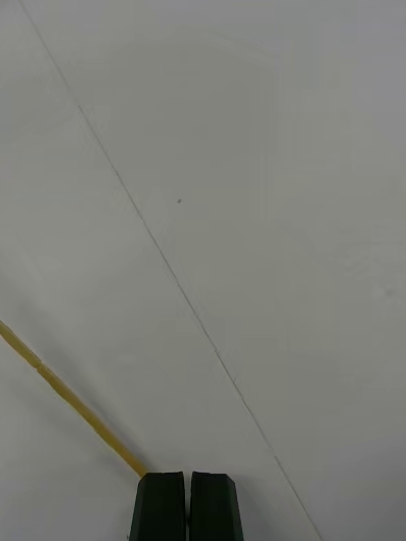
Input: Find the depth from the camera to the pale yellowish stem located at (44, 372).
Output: 11.8 centimeters.
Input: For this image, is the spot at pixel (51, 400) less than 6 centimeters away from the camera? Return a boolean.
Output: False
